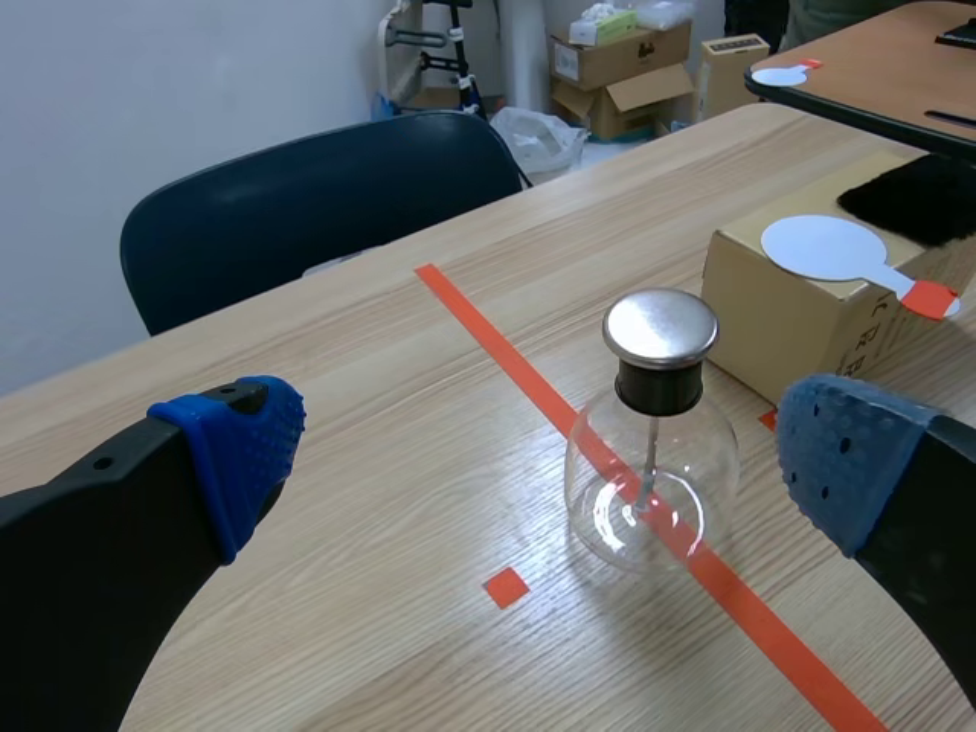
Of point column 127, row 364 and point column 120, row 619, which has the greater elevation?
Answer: point column 120, row 619
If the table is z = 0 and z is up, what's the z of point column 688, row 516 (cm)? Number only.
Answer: 4.6
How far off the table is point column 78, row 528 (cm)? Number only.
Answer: 27.3
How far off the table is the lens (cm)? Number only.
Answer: 32.7
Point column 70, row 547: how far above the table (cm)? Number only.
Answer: 27.2
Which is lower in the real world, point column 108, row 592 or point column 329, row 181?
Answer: point column 329, row 181
